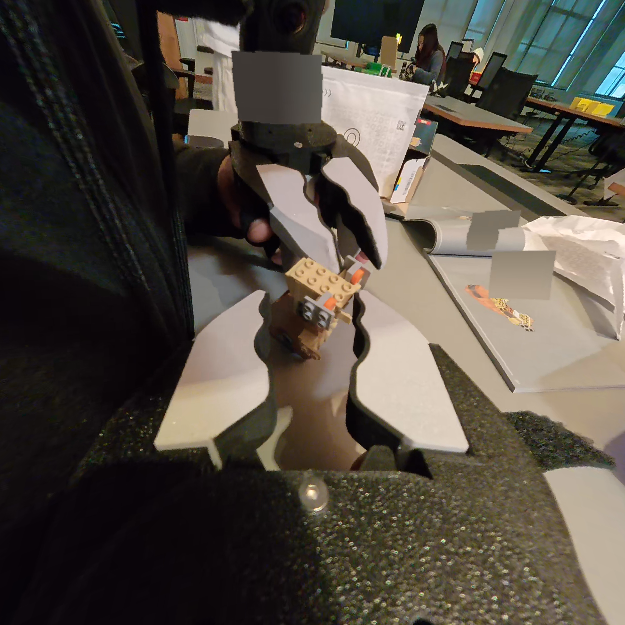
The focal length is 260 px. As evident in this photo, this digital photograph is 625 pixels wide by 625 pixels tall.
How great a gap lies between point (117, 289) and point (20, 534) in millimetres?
68

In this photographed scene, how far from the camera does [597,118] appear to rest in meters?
2.914

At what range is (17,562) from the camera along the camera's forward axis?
0.067 metres

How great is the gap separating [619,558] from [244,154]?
32.9 centimetres

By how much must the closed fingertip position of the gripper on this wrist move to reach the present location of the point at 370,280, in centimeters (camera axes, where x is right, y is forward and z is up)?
(6.4, 14.5, 2.6)

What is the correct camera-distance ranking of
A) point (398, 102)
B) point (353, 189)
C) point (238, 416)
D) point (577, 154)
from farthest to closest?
1. point (577, 154)
2. point (398, 102)
3. point (353, 189)
4. point (238, 416)

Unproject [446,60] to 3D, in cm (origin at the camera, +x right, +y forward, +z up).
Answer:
(177.2, 346.8, 333.0)

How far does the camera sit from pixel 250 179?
161 mm

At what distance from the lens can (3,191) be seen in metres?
0.061

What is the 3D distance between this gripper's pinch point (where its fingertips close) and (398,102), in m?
0.369

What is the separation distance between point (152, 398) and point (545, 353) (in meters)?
0.316

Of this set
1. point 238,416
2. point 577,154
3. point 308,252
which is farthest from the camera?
point 577,154

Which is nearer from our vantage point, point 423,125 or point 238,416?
point 238,416

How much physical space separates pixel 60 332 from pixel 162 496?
0.059 metres

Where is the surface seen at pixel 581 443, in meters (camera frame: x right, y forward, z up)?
(0.095, 0.093, -0.046)

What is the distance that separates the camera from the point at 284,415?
0.177m

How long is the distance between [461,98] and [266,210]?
17.000ft

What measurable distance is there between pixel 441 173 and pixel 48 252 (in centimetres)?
68.5

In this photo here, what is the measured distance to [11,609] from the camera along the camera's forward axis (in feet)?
0.256

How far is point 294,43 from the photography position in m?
0.159

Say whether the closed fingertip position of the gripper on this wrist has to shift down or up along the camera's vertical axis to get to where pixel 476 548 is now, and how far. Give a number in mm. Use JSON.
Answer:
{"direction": "down", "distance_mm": 49}

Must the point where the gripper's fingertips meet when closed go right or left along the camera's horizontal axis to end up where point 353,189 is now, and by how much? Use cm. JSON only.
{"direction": "right", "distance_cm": 2.7}

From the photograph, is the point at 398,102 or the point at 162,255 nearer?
the point at 162,255

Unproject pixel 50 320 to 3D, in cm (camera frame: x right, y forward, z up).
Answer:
(-7.2, 7.2, -0.2)

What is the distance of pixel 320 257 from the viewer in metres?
0.144

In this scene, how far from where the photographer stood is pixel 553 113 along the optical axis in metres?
3.424
